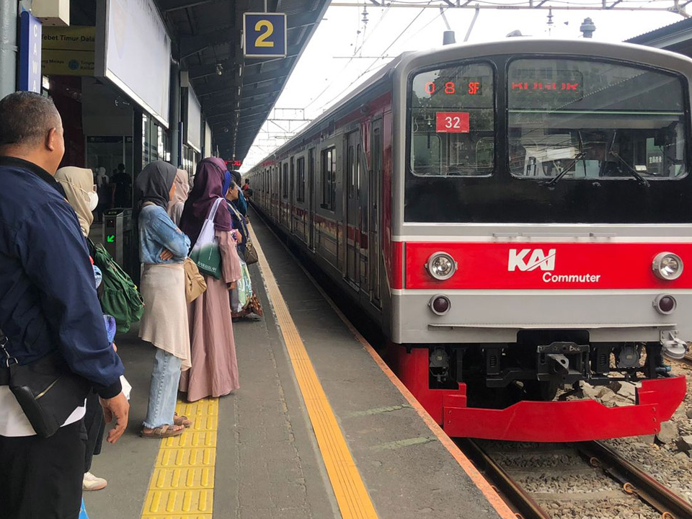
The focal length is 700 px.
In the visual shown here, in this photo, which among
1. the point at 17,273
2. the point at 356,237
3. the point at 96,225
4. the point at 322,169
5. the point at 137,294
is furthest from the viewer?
the point at 96,225

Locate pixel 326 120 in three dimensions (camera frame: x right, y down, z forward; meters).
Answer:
(-0.24, -1.72, 8.66)

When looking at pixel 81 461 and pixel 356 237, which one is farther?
pixel 356 237

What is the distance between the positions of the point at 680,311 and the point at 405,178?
7.15 ft

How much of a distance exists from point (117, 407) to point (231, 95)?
64.7ft

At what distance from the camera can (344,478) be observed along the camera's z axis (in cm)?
368

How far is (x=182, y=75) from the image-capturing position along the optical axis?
13061 mm

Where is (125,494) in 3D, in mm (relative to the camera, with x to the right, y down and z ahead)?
(-1080, 1151, 3407)

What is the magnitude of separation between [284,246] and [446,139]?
510 inches

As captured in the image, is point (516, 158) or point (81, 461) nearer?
point (81, 461)

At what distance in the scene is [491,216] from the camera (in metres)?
5.02

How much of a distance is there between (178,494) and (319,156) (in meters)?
6.77

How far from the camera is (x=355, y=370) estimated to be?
5.71m

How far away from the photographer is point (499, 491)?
4775 mm

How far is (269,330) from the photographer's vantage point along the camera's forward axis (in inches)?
283

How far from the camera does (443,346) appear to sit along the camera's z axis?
526 centimetres

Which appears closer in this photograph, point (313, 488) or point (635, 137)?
point (313, 488)

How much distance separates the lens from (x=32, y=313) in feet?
6.54

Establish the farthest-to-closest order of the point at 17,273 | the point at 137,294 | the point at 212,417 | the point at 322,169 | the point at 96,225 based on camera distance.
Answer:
the point at 96,225
the point at 322,169
the point at 212,417
the point at 137,294
the point at 17,273

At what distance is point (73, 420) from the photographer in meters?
2.10

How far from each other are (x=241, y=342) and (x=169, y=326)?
2.62 meters

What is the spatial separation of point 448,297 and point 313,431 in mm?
1361

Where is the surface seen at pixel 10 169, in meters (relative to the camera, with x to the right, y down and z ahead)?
(-0.99, -0.27, 2.03)
